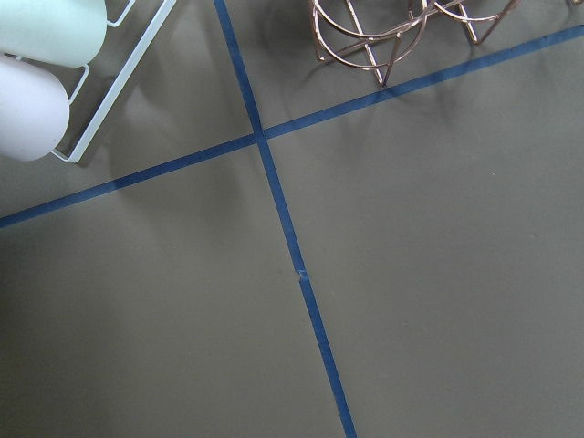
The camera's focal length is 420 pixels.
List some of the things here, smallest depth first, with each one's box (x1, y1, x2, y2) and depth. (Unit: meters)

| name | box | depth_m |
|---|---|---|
| white cup | [0, 0, 107, 68] | 0.294 |
| white cup | [0, 55, 69, 162] | 0.298 |

